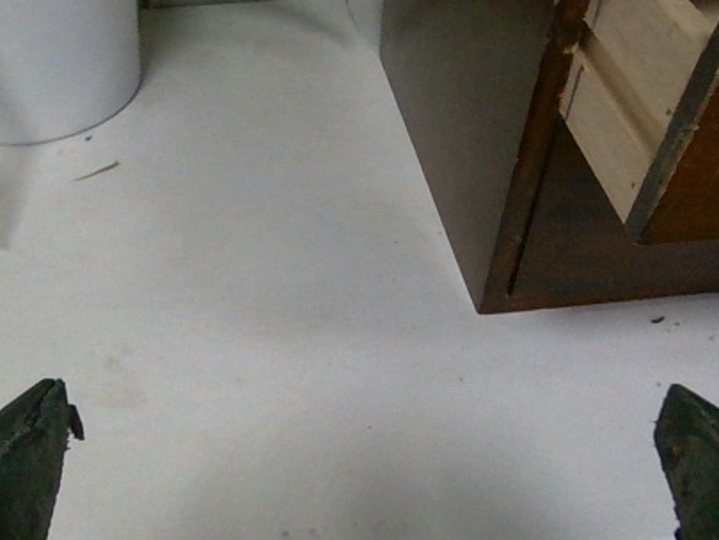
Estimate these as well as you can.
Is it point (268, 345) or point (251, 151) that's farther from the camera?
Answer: Point (251, 151).
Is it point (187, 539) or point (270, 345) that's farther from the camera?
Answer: Point (270, 345).
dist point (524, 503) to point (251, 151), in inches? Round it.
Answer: 10 in.
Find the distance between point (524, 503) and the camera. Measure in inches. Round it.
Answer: 10 in.
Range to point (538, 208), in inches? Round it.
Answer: 11 in.
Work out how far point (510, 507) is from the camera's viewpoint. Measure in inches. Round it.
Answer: 10 in.
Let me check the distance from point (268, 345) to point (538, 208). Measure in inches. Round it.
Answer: 5 in.
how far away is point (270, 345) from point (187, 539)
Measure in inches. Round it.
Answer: 4 in.
